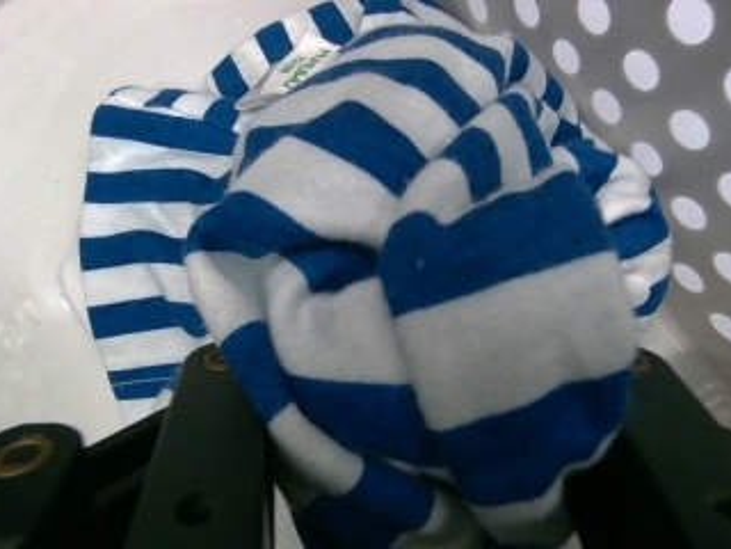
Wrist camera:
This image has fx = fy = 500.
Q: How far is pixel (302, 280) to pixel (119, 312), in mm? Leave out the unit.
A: 92
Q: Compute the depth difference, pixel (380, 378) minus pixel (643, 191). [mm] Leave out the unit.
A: -38
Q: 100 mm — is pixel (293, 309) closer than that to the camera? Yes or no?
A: Yes.
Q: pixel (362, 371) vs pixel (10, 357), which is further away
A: pixel (10, 357)
